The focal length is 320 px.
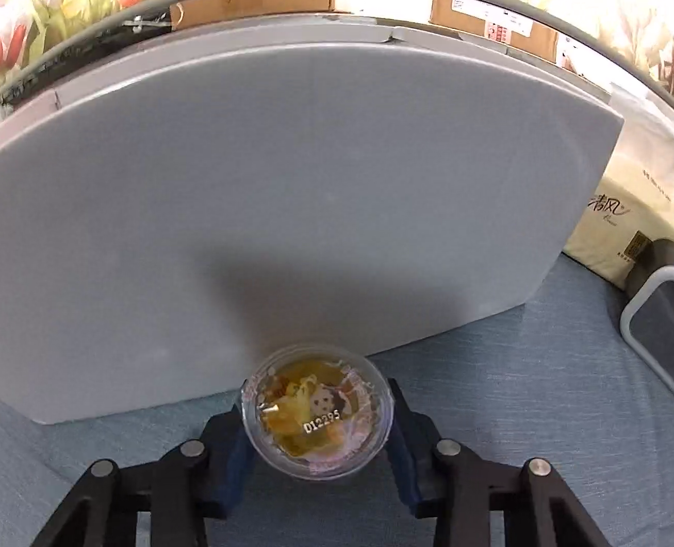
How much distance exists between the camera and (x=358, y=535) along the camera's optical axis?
0.276ft

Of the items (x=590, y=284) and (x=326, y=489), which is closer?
(x=326, y=489)

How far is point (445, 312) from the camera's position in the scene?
0.129m

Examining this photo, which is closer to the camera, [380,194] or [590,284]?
[380,194]

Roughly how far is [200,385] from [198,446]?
0.133 feet

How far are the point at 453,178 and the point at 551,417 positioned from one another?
0.124 m

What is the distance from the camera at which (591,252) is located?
0.576 feet

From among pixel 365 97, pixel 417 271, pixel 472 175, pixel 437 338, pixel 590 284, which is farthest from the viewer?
pixel 590 284

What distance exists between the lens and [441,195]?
0.257 feet

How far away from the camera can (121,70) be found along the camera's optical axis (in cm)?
15.5

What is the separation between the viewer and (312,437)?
8.5cm

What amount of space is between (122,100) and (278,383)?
89 mm

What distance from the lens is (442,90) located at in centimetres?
5.6

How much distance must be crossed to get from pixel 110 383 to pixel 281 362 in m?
0.066

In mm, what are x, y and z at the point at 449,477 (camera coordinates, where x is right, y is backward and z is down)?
(29, -63, 50)

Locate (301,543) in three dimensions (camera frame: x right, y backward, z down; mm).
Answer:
(-11, -81, 94)

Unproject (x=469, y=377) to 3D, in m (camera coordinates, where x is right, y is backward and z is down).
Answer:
(0.061, -0.131, 0.046)

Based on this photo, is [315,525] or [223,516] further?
[315,525]

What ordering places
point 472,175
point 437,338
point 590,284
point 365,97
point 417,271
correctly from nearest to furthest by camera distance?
point 365,97 → point 472,175 → point 417,271 → point 437,338 → point 590,284

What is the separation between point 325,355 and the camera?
4.13 inches

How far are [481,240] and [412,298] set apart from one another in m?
0.033

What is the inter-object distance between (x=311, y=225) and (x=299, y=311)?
3.2 cm

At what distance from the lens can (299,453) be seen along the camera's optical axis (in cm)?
8.2
